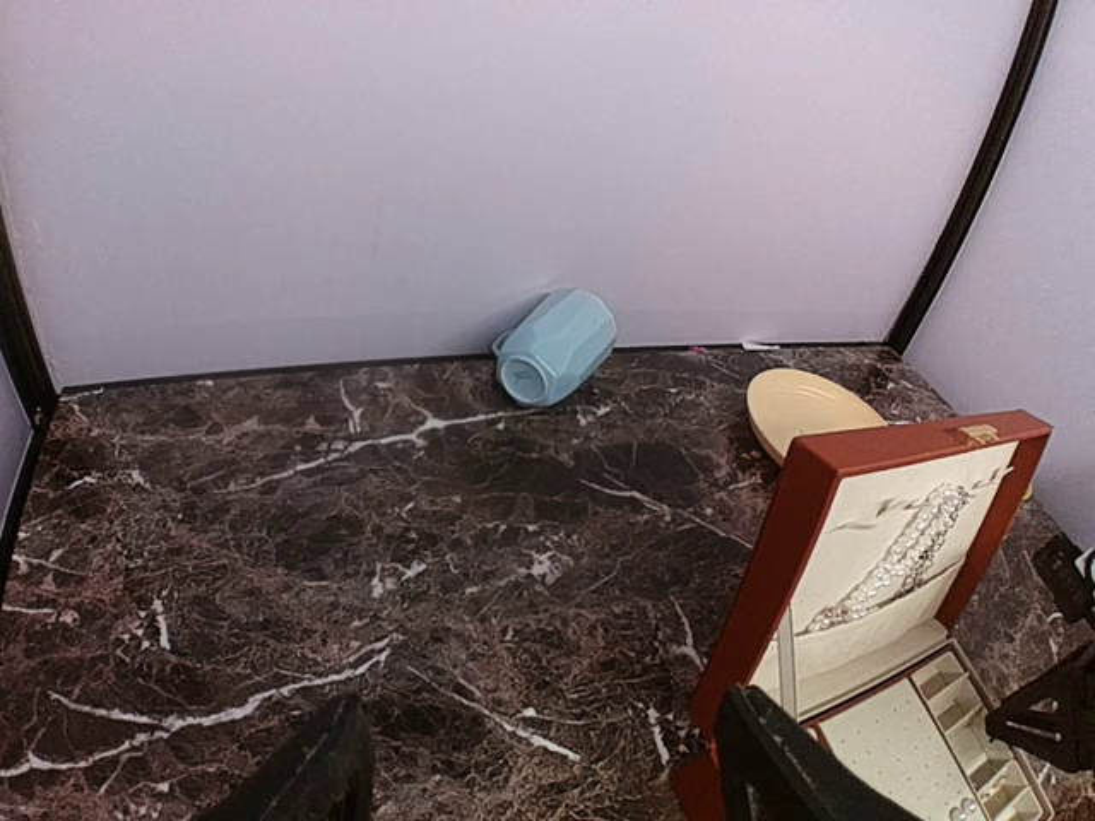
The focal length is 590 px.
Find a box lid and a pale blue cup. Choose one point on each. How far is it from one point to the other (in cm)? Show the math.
Box lid: pixel (887, 522), depth ≈ 25.6 cm
Pale blue cup: pixel (550, 354), depth ≈ 49.5 cm
Difference in the image plane ≈ 19.4 cm
Depth difference = 49.5 − 25.6 = 23.9 cm
Total distance = √(difference in the image plane² + depth difference²) = √(19.4² + 23.9²) = 30.8 cm
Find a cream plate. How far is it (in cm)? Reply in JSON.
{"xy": [793, 402], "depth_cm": 61.4}
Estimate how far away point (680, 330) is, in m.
0.691
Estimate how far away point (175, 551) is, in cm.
34.9
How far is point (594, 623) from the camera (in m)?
0.378
